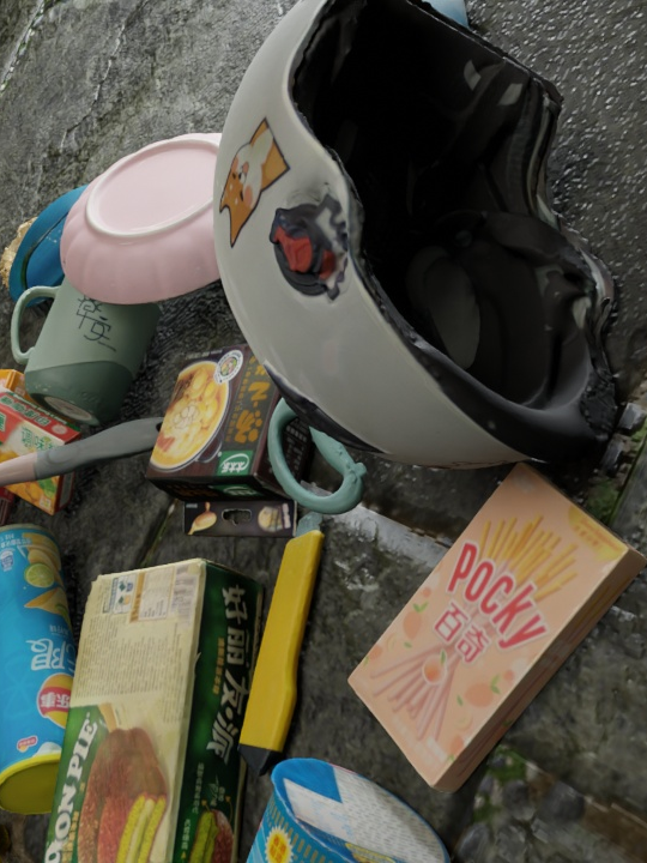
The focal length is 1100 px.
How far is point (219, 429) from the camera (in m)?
0.733
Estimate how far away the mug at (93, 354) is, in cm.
89.1
